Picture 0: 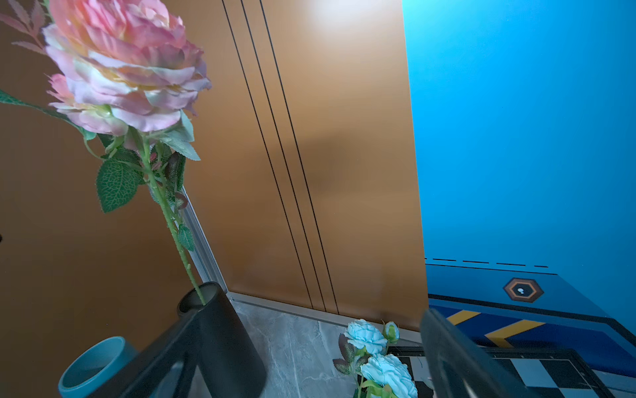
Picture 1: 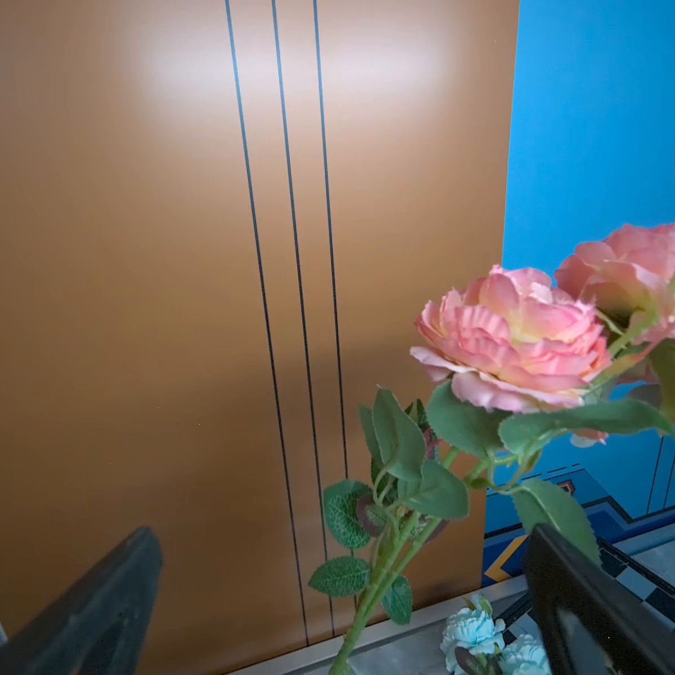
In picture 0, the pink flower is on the left.
